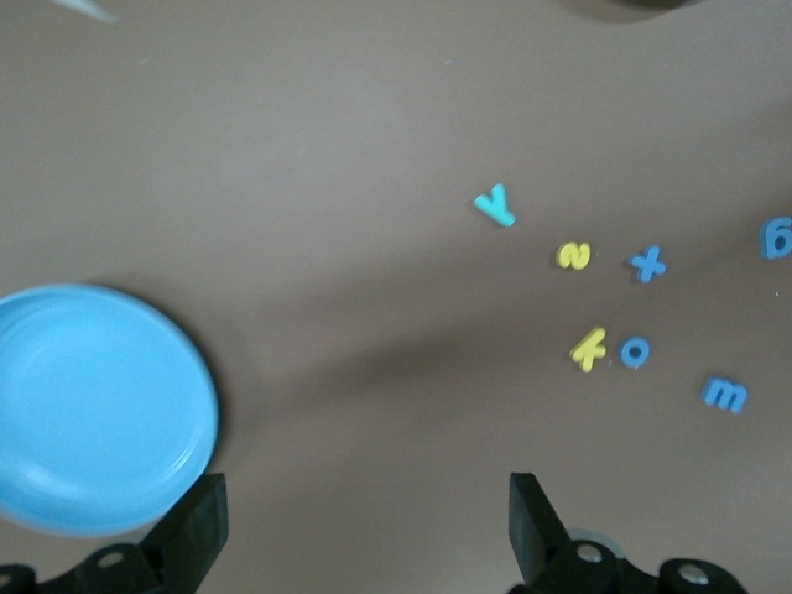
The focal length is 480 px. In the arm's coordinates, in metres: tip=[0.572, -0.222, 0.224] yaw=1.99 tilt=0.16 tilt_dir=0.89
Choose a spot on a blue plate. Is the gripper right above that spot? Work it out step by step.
Blue plate: at (108, 399)
Where the gripper would land: (366, 316)
Gap right in the image ~ -0.204 m
Gap up in the image ~ -0.057 m
Image right, in the arm's axes = (cos(yaw), sin(yaw)) = (cos(1.99), sin(1.99)) = (-0.407, 0.913)
Image up, in the arm's axes = (-sin(yaw), cos(yaw)) = (-0.913, -0.407)
Move = gap right * image right + gap up * image up = -0.204 * (-0.407, 0.913) + (-0.057) * (-0.913, -0.407) = (0.135, -0.163) m
Goal = tip + move = (0.572, -0.222) + (0.135, -0.163) = (0.707, -0.385) m
Distance to move = sqrt(0.135**2 + (-0.163)**2) = 0.212 m
Lined up (within 0.02 m)? 0.212 >= 0.02, so no
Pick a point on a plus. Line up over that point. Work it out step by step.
Plus: at (647, 262)
Where the gripper would land: (366, 316)
Gap right in the image ~ 0.229 m
Gap up in the image ~ 0.038 m
Image right, in the arm's axes = (cos(yaw), sin(yaw)) = (cos(1.99), sin(1.99)) = (-0.407, 0.913)
Image up, in the arm's axes = (-sin(yaw), cos(yaw)) = (-0.913, -0.407)
Move = gap right * image right + gap up * image up = 0.229 * (-0.407, 0.913) + 0.038 * (-0.913, -0.407) = (-0.128, 0.194) m
Goal = tip + move = (0.572, -0.222) + (-0.128, 0.194) = (0.444, -0.028) m
Distance to move = sqrt((-0.128)**2 + 0.194**2) = 0.232 m
Lined up before the move (within 0.02 m)? 0.232 >= 0.02, so no
